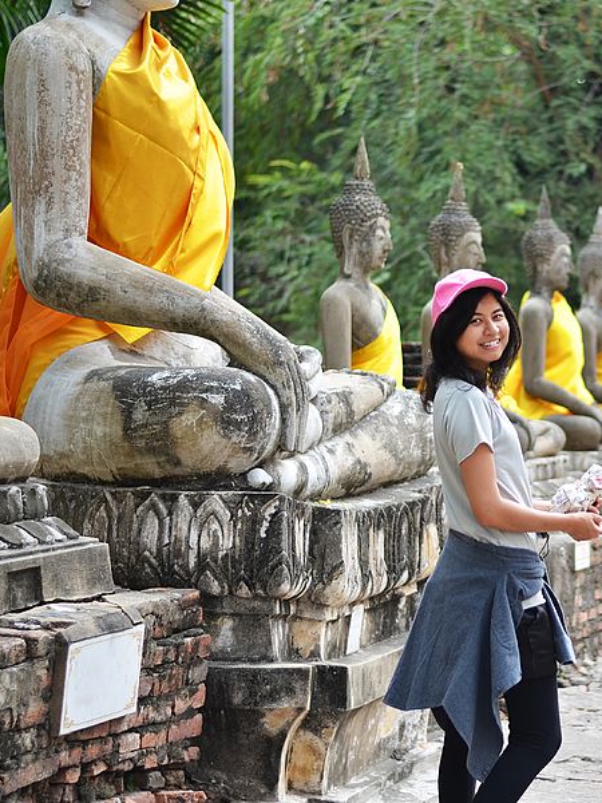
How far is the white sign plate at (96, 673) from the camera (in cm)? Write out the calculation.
Opposite edges: (143, 624), (59, 735)
True span ≈ 28.5 cm
Apparent span = √((143 - 59)² + (735 - 624)²) = 139 px
Focal length ≈ 1820 px
Depth = focal length × true span / apparent span = 1820 × 28.5 / 139 = 373.2 cm
